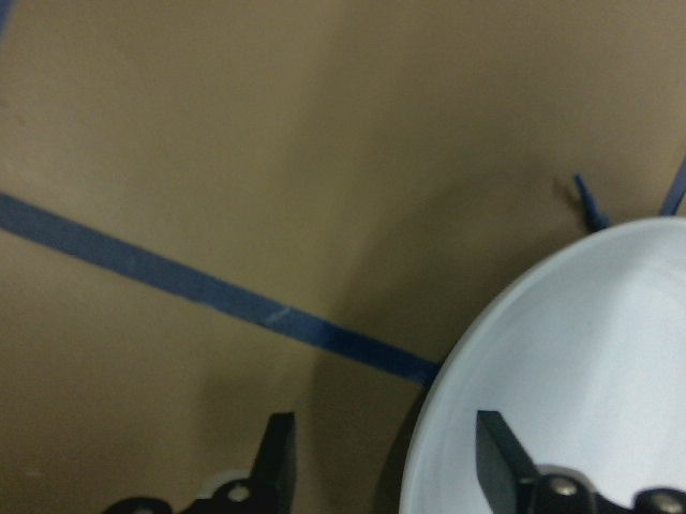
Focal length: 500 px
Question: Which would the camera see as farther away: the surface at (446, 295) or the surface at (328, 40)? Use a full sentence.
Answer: Comparing the surface at (328, 40) and the surface at (446, 295), the more distant object is the surface at (446, 295).

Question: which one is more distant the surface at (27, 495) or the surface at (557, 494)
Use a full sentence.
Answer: Depth comparison of the surface at (27, 495) and the surface at (557, 494): the farther is the surface at (27, 495).

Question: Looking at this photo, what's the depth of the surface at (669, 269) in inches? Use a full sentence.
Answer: From the viewpoint of this photo, the surface at (669, 269) is 8.1 in away.

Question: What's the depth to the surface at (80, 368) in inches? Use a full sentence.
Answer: As far as I can tell, the surface at (80, 368) is 6.1 in from the camera.

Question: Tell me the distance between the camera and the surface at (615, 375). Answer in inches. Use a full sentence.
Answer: In camera coordinates, the surface at (615, 375) has a depth of 8.4 in.

